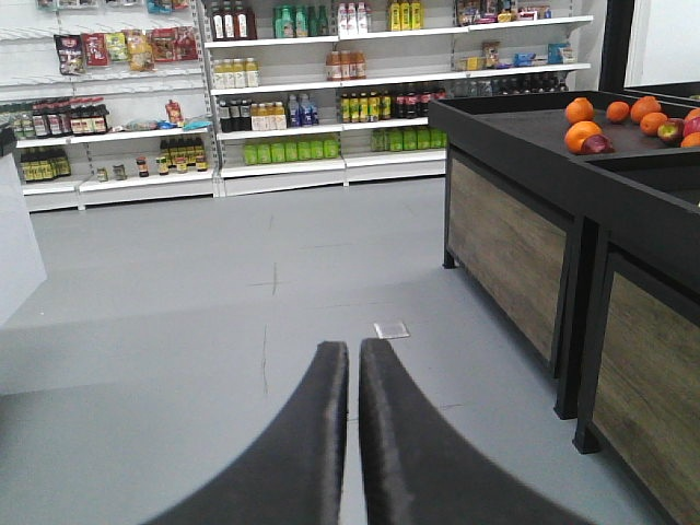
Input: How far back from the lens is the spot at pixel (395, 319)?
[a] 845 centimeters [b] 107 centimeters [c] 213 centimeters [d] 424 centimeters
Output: [c]
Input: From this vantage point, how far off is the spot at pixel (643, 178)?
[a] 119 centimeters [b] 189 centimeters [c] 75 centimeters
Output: [a]
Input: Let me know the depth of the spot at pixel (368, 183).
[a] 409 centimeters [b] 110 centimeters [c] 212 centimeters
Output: [a]
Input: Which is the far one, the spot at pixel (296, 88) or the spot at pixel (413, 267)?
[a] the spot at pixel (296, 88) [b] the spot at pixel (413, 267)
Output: [a]
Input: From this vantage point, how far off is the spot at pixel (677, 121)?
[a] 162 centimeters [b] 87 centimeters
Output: [a]
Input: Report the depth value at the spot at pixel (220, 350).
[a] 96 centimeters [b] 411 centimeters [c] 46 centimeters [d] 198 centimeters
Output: [d]
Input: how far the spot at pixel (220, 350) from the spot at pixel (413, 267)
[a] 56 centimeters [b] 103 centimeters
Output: [b]
